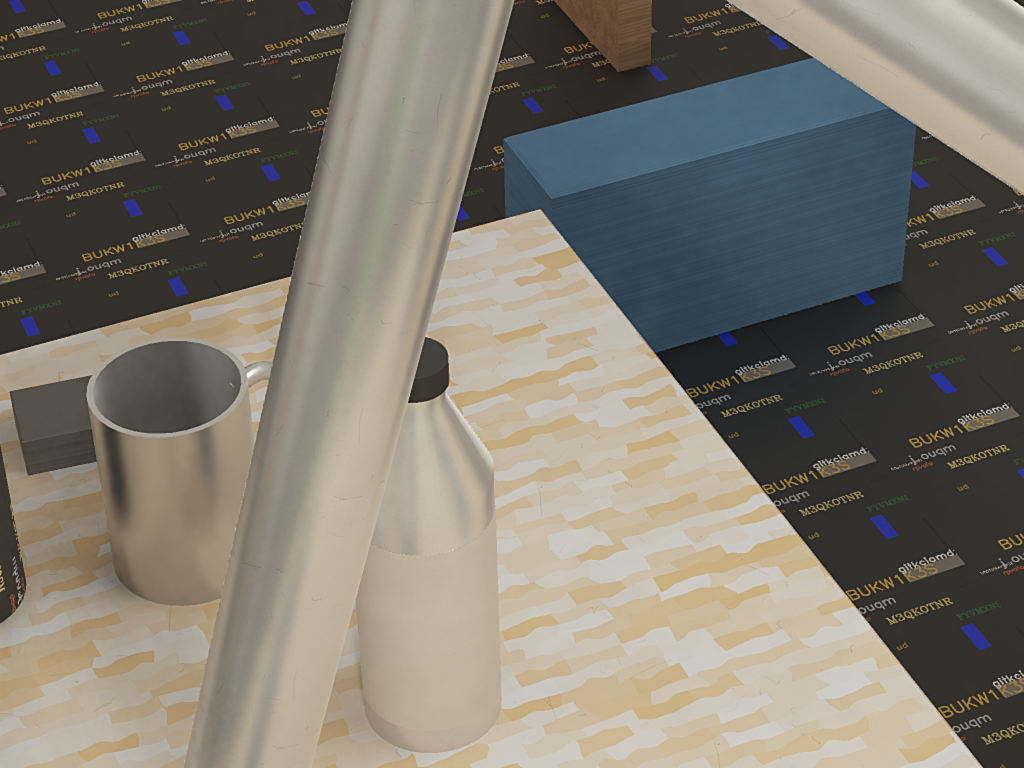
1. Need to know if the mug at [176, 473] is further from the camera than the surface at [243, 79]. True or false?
false
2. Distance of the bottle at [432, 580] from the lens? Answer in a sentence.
I'd estimate 1.14 meters.
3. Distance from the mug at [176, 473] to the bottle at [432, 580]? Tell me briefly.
About 0.16 meters.
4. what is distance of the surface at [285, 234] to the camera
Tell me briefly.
Approximately 2.94 meters.
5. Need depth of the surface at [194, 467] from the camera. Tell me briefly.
About 1.24 meters.
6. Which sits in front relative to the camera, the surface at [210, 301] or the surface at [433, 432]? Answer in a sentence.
The surface at [433, 432] is closer.
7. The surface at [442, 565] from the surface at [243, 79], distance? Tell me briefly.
Around 2.14 meters.
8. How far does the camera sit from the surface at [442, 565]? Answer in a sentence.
It's 1.14 meters away.
